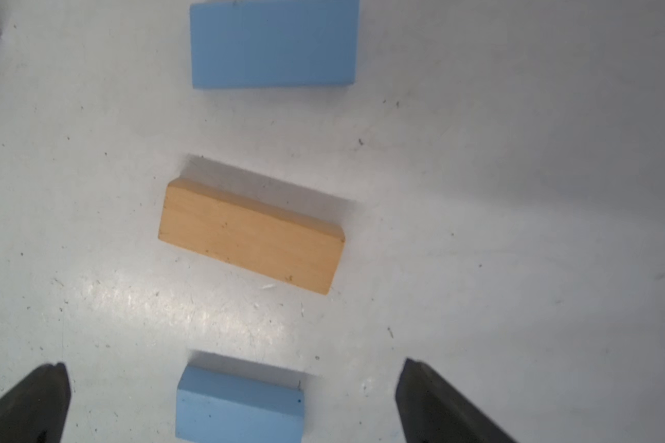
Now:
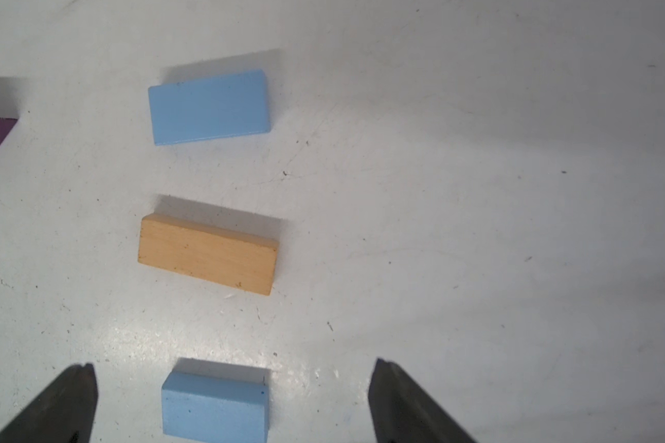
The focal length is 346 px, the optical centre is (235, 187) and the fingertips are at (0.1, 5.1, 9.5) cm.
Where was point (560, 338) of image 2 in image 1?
out of view
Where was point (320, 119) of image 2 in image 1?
[421, 74]
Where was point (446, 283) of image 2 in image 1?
[547, 296]
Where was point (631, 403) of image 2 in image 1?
out of view
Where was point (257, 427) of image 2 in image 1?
[289, 440]
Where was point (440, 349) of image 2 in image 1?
[522, 370]
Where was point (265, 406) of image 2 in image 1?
[300, 415]
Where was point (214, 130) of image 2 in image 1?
[281, 75]
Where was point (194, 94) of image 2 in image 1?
[256, 21]
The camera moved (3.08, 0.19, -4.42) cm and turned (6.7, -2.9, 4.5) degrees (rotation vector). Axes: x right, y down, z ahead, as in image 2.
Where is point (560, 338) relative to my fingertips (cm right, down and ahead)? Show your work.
Match in image 1: out of view, so can't triangulate
Depth by eye ≈ 16.2 cm
Right of the camera ≈ 15.3 cm
Down from the camera ≈ 6.6 cm
Offset = (right, down, depth) - fingertips = (15.3, 6.6, 16.2) - (0.1, 5.1, 9.5) = (15.2, 1.5, 6.7) cm
If I closed now, would that point be between the fingertips? no
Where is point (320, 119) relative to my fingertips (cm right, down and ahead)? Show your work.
Match in image 1: (421, 74)
Lens distortion: small
Corrected for the turn = (421, 74) rotated by (-6.7, 2.9, -4.5) degrees = (430, 100)
Parallax in x = 430 - 320 = 110 px
Pixels from centre = 430 - 235 = 195 px
Depth = (focal length · move right - pixels from centre · move ahead) / parallax = (346 · 3.08 - 195 · (-4.42)) / 110 = (1065.68 - (-861.9)) / 110 = 1927.58 / 110 = 17.5 cm
Right of the camera ≈ 4.3 cm
Down from the camera ≈ -3.2 cm
Offset = (right, down, depth) - fingertips = (4.3, -3.2, 17.5) - (0.1, 5.1, 9.5) = (4.2, -8.3, 8.0) cm
If I closed now, would that point be between the fingertips? no
